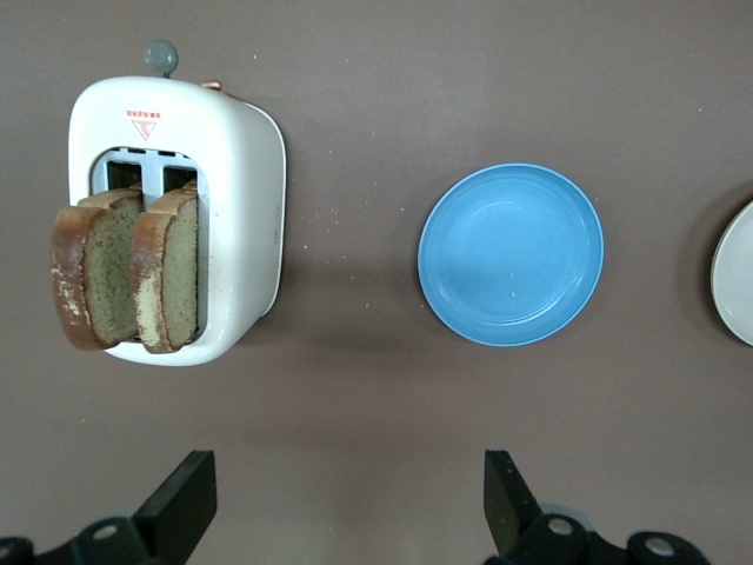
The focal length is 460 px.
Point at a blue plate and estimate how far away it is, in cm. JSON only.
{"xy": [511, 250], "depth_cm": 50.2}
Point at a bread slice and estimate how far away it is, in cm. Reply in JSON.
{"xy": [92, 232], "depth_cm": 28.1}
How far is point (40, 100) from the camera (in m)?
0.469
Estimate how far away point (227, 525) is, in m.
0.595
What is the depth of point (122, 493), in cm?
58.4
